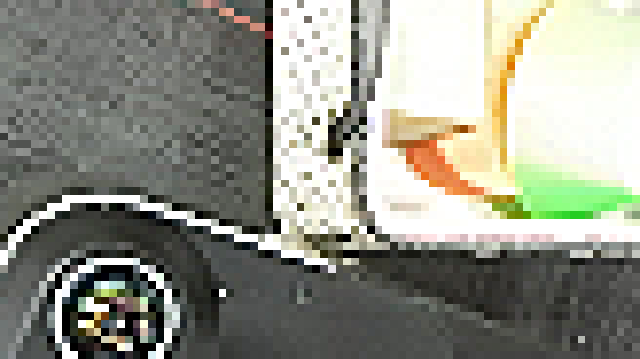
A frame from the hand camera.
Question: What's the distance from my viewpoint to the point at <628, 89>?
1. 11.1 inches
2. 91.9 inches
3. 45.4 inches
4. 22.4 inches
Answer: 4.

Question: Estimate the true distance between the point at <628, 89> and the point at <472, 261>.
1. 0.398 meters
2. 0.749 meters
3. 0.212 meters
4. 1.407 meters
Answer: 3.

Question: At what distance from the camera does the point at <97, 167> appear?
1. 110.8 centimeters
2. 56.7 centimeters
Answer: 2.

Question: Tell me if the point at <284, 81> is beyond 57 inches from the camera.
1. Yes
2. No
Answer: 2.

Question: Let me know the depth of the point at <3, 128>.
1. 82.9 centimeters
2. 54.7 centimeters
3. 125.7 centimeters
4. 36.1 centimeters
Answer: 2.

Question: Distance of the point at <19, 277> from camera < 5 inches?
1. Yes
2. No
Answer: 2.

